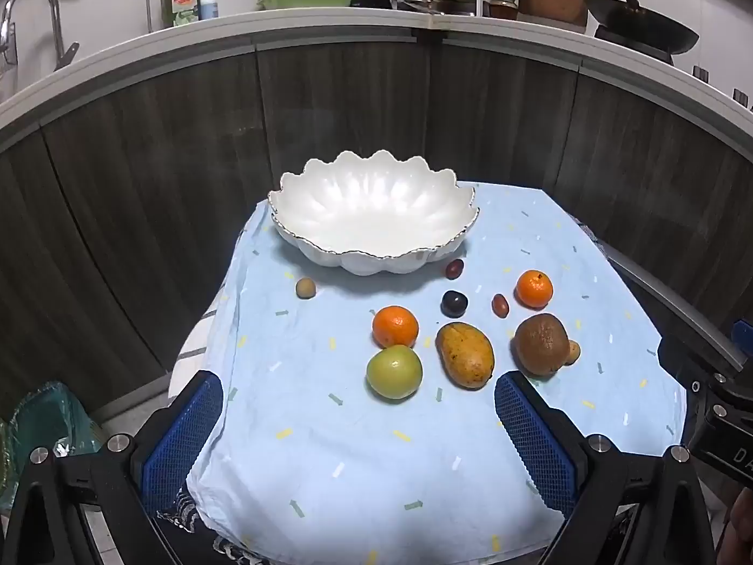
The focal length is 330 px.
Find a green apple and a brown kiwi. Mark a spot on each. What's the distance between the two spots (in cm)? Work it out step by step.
Green apple: at (394, 373), depth ≈ 26.2 cm
Brown kiwi: at (541, 341), depth ≈ 27.4 cm
Gap across the image ≈ 14.3 cm
Depth gap = 27.4 − 26.2 = 1.2 cm
Total distance = √(gap across the image² + depth gap²) = √(14.3² + 1.2²) = 14.4 cm
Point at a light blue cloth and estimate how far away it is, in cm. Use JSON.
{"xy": [315, 473], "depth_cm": 23.1}
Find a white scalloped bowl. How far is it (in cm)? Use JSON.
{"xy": [372, 214], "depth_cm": 51.4}
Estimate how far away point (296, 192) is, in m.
0.481
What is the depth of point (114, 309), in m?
0.547
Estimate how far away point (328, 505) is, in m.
0.210
